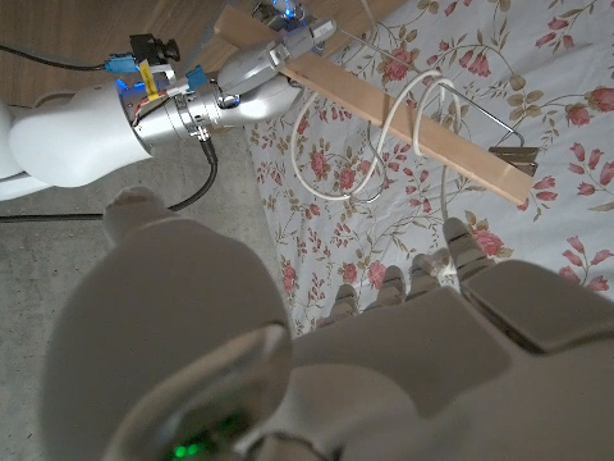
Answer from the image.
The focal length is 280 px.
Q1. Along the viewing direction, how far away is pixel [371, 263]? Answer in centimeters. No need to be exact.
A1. ~68 centimeters

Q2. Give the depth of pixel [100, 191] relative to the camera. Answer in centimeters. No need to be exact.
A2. ~80 centimeters

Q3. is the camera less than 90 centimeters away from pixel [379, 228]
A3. Yes

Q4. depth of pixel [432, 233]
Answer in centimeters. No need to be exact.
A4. ~55 centimeters

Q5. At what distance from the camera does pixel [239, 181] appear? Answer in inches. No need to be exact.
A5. ~41 inches

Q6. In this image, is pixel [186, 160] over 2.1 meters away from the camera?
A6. No

